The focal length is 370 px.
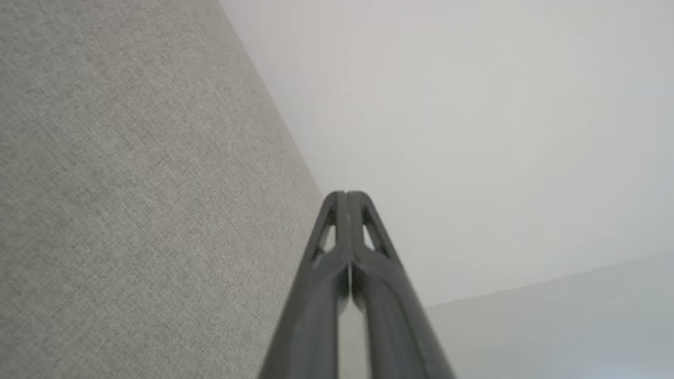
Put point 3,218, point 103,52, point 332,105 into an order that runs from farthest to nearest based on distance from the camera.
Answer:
point 332,105
point 103,52
point 3,218

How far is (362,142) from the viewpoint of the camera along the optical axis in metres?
0.662

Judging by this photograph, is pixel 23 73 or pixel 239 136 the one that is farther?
pixel 239 136

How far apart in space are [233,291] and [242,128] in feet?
0.482

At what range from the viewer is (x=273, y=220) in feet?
1.110

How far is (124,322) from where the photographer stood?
191 mm

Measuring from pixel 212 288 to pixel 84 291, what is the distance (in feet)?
0.262

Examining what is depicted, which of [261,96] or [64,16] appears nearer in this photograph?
[64,16]

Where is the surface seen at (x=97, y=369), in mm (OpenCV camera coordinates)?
(-106, 80, 176)

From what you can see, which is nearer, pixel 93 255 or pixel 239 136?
pixel 93 255

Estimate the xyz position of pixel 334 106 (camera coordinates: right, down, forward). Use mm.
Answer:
(-5, -143, 627)

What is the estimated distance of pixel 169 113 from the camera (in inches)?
9.99

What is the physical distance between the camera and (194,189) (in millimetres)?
255

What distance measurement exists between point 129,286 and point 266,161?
0.613 feet

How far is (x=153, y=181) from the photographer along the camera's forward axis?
0.226 metres

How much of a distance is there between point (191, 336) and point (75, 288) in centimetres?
7.2

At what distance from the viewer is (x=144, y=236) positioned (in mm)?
211

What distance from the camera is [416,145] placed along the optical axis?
648 millimetres

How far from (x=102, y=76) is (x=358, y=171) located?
0.523 m

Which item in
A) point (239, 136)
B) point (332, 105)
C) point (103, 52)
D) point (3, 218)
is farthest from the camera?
point (332, 105)

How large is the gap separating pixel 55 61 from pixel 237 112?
162 millimetres

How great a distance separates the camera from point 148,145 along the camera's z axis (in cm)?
23.0

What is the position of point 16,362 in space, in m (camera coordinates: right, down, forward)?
(-0.122, 0.066, 0.149)
